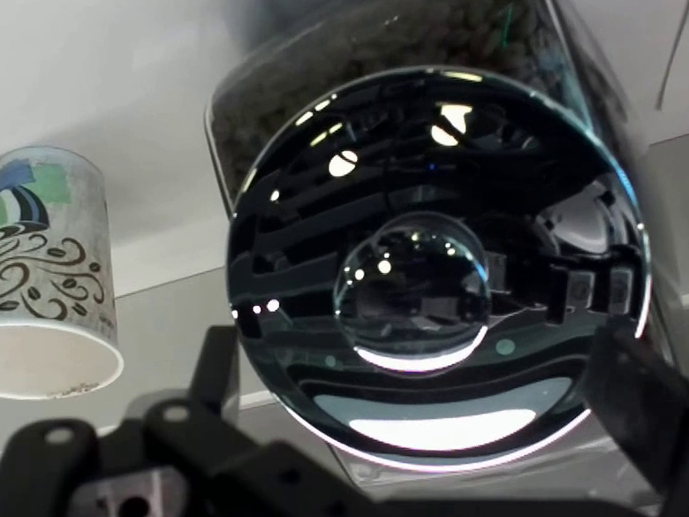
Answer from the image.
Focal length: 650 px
Question: Which one is farther, camera-wise: the silver lid at pixel column 439, row 268 or the surface at column 128, row 48?
Answer: The surface at column 128, row 48.

Question: More than 500 mm between the camera and the surface at column 622, row 10? Reply YES or NO.
Answer: NO.

Question: Let me know the depth of the surface at column 478, row 482. In mm, please.
Answer: Roughly 359 mm.

Question: How far does the surface at column 222, row 259 lie from the point of view of this shot, in mm?
Answer: Roughly 448 mm.

Question: Distance of the surface at column 324, row 334 from the lens, in mm?
Answer: Roughly 200 mm.

